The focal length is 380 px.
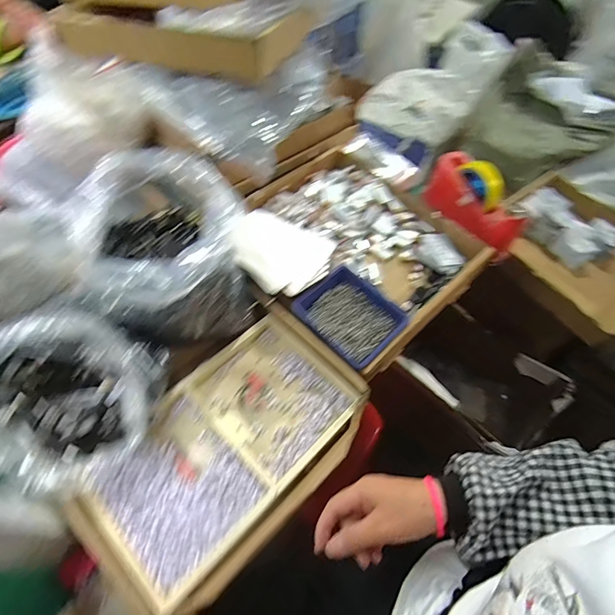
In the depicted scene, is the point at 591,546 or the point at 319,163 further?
the point at 319,163

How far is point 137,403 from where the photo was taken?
45.4 centimetres

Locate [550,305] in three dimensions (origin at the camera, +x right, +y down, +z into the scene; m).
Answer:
(0.539, -0.005, 0.840)

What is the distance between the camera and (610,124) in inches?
50.74

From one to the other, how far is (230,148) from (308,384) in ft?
1.289

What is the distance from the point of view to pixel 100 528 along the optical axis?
0.418 metres

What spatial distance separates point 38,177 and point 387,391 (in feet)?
2.910

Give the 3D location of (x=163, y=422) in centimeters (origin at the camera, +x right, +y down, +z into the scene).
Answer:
(-19.2, 15.3, 50.2)

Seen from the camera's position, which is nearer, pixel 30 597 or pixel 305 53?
pixel 30 597

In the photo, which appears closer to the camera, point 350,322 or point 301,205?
point 350,322

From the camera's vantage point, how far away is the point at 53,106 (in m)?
0.567

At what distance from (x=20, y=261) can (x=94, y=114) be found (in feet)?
0.823

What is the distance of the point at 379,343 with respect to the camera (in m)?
0.568

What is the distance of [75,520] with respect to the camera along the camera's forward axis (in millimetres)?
401

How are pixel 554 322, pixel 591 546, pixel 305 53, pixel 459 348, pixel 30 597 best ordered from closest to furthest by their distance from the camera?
1. pixel 591 546
2. pixel 30 597
3. pixel 305 53
4. pixel 554 322
5. pixel 459 348

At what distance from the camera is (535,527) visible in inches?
12.27

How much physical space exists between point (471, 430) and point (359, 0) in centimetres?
173.5

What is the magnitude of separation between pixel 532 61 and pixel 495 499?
1787mm

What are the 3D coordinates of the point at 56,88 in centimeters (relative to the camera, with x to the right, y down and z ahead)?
(-37.3, -32.5, 56.1)

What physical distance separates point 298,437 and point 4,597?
36.6 centimetres

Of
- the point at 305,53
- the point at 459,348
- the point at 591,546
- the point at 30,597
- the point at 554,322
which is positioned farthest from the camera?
the point at 459,348

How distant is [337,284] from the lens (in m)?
0.603

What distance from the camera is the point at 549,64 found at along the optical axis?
57.16 inches
